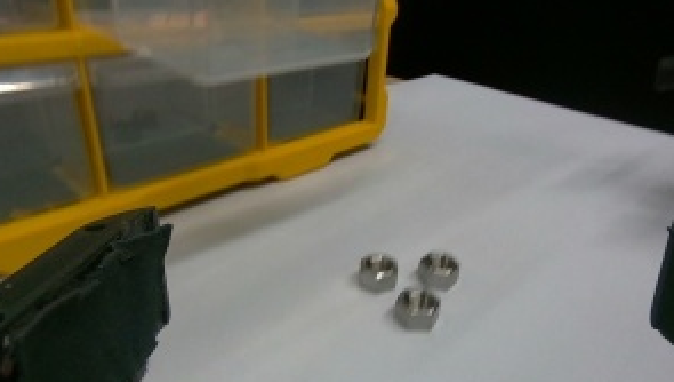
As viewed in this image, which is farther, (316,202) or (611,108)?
(611,108)

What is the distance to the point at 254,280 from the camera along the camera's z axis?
0.27 metres

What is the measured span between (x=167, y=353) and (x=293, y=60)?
0.483 ft

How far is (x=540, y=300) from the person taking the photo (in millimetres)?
271

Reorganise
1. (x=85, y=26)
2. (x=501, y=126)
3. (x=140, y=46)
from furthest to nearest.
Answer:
1. (x=501, y=126)
2. (x=85, y=26)
3. (x=140, y=46)

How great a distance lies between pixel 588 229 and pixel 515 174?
0.302ft

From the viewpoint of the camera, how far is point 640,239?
339 mm

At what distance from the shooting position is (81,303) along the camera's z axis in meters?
0.07

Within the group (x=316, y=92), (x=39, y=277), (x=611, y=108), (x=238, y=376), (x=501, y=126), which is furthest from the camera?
(x=611, y=108)

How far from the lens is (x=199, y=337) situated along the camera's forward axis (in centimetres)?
23.2

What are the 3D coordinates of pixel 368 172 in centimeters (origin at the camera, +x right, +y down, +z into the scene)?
(2.7, -1.5, 41.3)

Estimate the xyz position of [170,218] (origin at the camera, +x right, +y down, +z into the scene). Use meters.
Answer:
(-0.108, 0.018, 0.328)

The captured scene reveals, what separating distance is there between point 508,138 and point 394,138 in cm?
12.3

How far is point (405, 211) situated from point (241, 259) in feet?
0.41

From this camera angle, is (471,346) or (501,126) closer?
(471,346)

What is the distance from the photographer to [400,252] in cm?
30.7

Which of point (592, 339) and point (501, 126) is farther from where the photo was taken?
point (501, 126)

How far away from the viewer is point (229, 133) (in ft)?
1.14

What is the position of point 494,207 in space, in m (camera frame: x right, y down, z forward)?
(0.120, 0.012, 0.370)

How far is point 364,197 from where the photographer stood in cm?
37.0

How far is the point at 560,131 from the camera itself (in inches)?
21.06

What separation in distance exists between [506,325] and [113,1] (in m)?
0.25

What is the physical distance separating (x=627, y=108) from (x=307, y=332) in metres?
0.62
